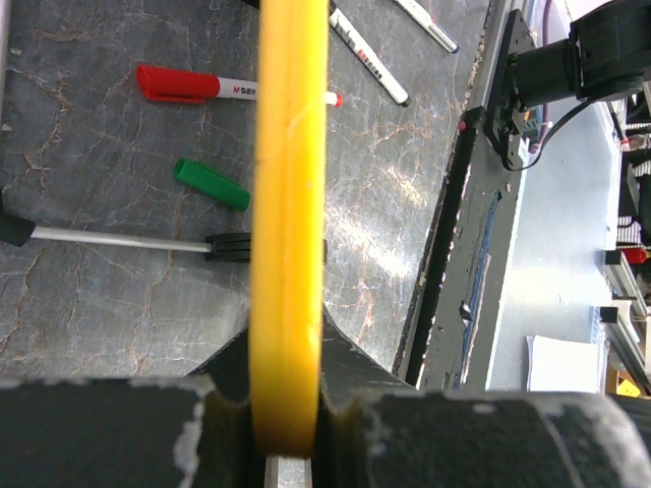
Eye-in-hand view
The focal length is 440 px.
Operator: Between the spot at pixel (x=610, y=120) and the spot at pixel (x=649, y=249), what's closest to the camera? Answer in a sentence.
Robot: Of the spot at pixel (x=610, y=120) and the spot at pixel (x=649, y=249), the camera is closer to the spot at pixel (x=610, y=120).
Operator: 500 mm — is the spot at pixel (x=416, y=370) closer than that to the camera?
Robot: Yes
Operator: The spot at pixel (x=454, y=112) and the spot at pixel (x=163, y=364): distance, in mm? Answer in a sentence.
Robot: The estimated distance from the spot at pixel (x=163, y=364) to the spot at pixel (x=454, y=112) is 360 mm.
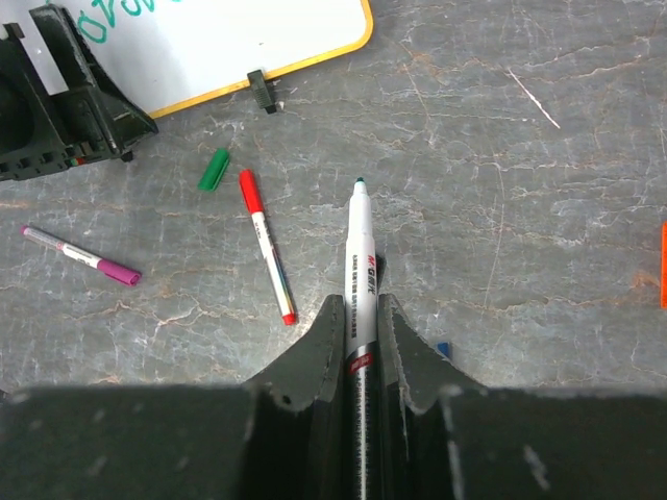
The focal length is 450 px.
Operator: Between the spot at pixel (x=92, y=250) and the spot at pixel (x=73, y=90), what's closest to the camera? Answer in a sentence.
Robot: Of the spot at pixel (x=92, y=250) and the spot at pixel (x=73, y=90), the camera is closer to the spot at pixel (x=73, y=90).
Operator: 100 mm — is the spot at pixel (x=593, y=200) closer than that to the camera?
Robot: No
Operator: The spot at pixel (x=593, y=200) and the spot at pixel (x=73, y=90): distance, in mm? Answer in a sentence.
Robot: The estimated distance from the spot at pixel (x=73, y=90) to the spot at pixel (x=593, y=200) is 380 mm.
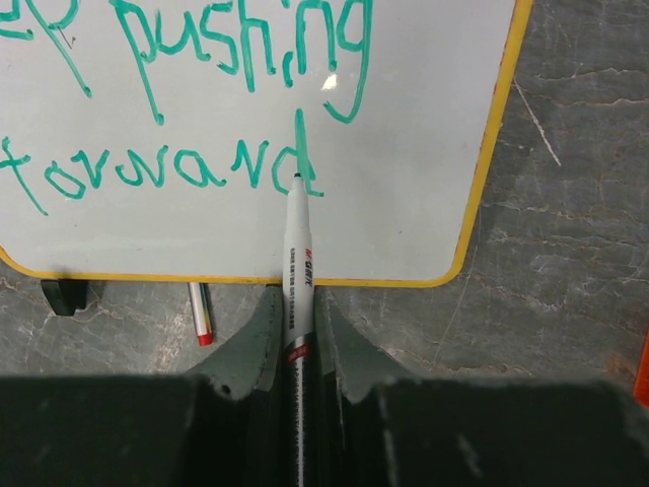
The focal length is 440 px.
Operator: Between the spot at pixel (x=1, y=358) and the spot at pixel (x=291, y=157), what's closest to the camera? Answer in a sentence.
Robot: Of the spot at pixel (x=1, y=358) and the spot at pixel (x=291, y=157), the camera is closer to the spot at pixel (x=291, y=157).
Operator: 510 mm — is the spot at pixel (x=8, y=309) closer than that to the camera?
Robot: Yes
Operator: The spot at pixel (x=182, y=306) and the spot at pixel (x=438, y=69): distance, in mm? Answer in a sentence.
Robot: The estimated distance from the spot at pixel (x=438, y=69) to the spot at pixel (x=182, y=306) is 226 mm.
